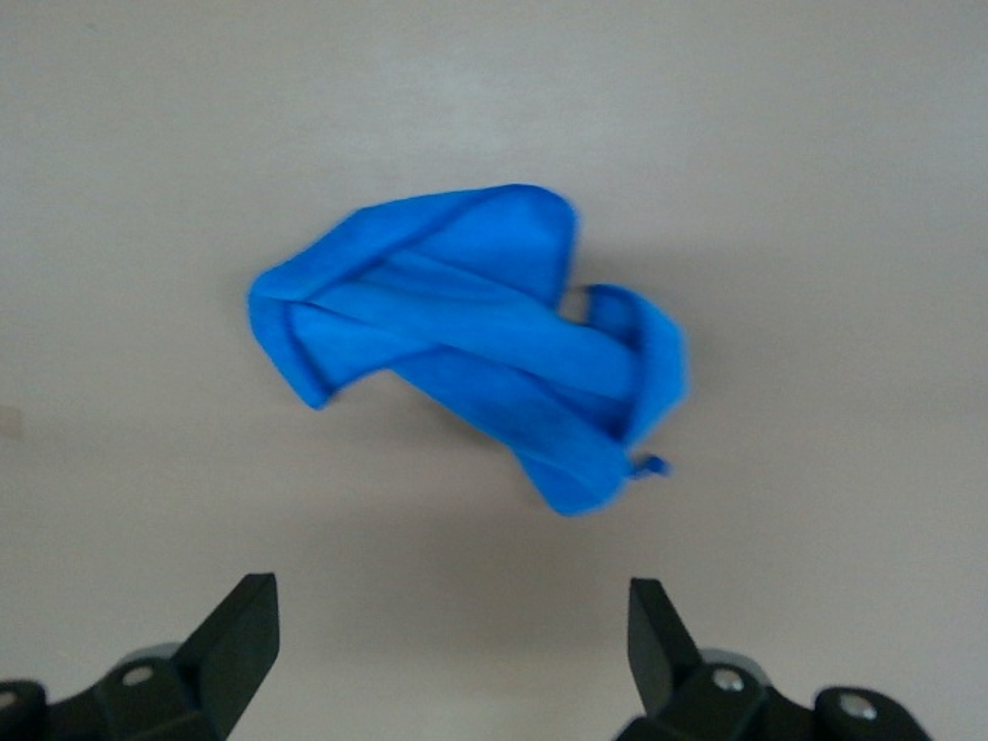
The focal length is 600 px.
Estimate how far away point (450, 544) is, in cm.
42.2
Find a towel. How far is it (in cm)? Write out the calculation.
Position in the image: (437, 289)
Endpoints: (309, 247), (675, 403)
Size in the image = sqrt((675 - 309)^2 + (403 - 247)^2) = 398 px
Physical size ≈ 24.1 cm
Distance from the camera = focal length * physical size / size in the image = 600 * 24.1 / 398 = 36.3 cm
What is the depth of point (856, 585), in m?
0.43
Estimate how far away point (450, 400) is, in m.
0.37
